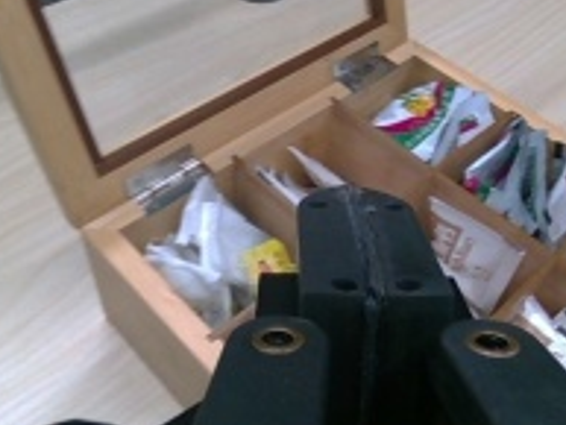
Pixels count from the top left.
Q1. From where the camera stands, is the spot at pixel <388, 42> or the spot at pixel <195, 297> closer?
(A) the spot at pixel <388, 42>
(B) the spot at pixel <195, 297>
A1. B

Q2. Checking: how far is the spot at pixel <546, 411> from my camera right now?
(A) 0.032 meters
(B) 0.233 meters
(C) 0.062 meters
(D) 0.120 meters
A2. C

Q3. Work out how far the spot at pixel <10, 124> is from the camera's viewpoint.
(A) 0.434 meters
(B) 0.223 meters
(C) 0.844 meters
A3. A

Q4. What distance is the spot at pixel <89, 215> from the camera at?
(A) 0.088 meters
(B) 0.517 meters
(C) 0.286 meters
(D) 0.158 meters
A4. C

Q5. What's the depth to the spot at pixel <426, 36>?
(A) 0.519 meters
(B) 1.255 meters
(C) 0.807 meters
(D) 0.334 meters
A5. A

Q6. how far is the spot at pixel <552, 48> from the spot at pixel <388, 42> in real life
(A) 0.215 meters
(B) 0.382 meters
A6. A

